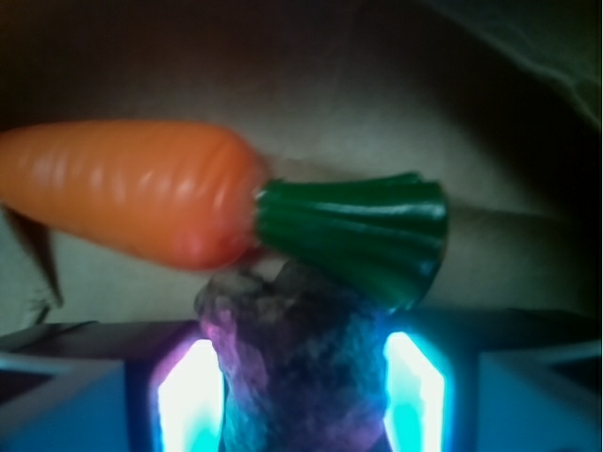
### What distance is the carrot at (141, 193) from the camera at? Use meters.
0.047 metres.

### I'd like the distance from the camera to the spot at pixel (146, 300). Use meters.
0.072 metres.

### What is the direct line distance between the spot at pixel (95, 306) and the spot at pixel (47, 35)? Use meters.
0.063 metres.

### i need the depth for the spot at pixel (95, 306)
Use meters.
0.073 metres.

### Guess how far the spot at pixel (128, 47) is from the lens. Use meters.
0.061 metres.

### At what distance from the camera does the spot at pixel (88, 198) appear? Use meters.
0.050 metres.

